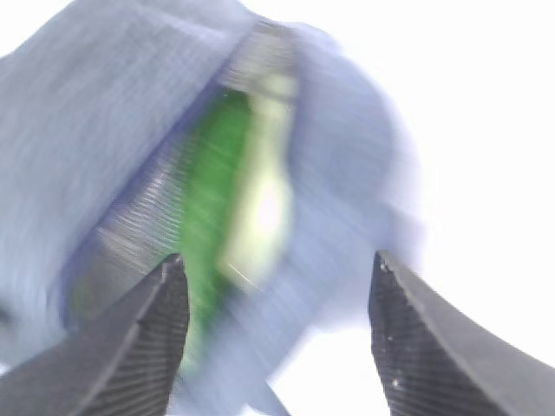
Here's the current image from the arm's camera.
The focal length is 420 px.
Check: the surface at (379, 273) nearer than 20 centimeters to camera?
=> Yes
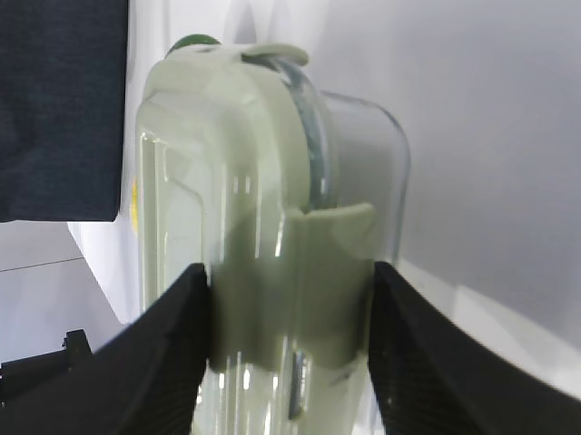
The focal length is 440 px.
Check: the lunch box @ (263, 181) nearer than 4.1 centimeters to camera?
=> No
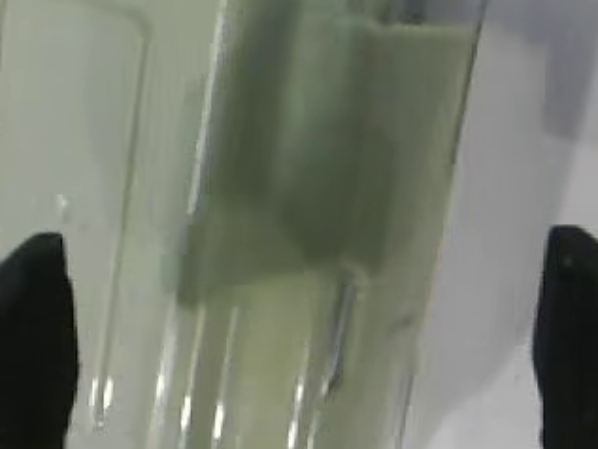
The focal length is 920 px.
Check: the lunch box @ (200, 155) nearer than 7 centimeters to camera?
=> No
